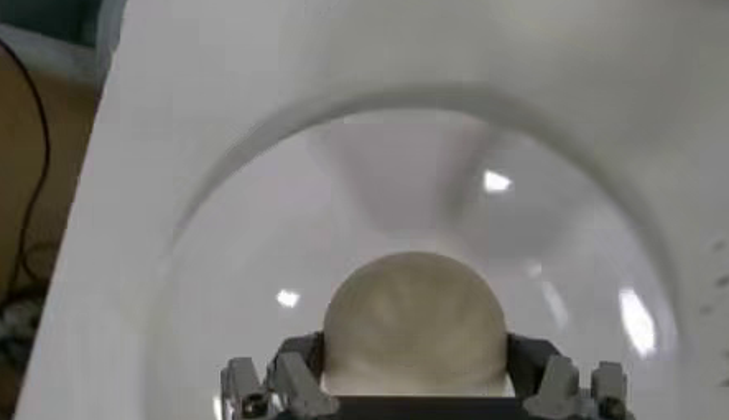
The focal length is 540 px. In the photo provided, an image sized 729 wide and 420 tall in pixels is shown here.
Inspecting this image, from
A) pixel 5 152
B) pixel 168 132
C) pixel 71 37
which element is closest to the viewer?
pixel 168 132

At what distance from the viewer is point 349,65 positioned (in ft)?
1.092

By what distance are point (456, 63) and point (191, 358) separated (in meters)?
0.244

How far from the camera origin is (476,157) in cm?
31.5

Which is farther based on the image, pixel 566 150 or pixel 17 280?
pixel 17 280

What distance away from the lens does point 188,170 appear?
34.1 cm

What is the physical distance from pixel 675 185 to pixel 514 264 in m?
0.112

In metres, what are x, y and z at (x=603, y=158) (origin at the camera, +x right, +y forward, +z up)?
(0.148, 0.327, 0.032)

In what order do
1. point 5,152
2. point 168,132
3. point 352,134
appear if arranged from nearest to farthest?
point 352,134 < point 168,132 < point 5,152

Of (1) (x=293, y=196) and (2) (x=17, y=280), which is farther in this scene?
(2) (x=17, y=280)

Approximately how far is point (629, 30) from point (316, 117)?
199 mm

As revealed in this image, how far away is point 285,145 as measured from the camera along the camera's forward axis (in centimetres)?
31.4

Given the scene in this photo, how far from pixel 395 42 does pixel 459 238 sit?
126 mm

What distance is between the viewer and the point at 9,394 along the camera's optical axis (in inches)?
43.72

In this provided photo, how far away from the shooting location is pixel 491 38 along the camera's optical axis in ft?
1.074

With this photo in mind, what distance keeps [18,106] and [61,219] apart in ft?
0.790

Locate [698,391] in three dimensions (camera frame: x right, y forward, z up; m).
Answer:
(0.214, 0.330, -0.116)

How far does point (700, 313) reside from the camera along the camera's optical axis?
1.076ft

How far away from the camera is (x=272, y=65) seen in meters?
0.335

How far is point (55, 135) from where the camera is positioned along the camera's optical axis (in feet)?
3.603

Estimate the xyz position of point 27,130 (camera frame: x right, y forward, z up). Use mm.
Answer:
(-673, 1105, 157)

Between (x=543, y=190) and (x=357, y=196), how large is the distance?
11.1 cm
